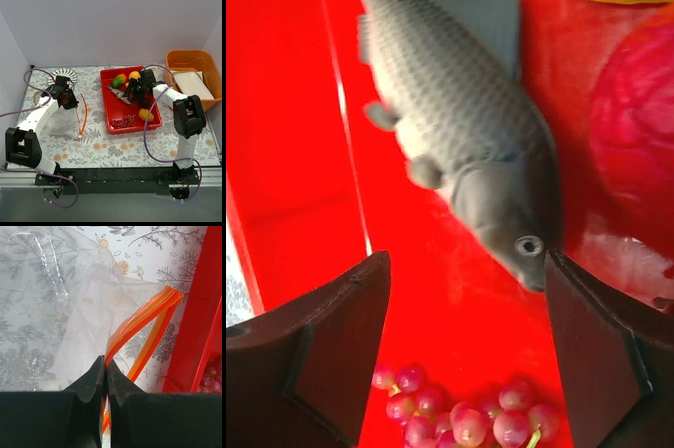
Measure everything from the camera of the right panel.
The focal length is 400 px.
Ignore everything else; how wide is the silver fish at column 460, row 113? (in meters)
Approximately 0.060 m
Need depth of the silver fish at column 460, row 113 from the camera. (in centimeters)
Approximately 15.4 cm
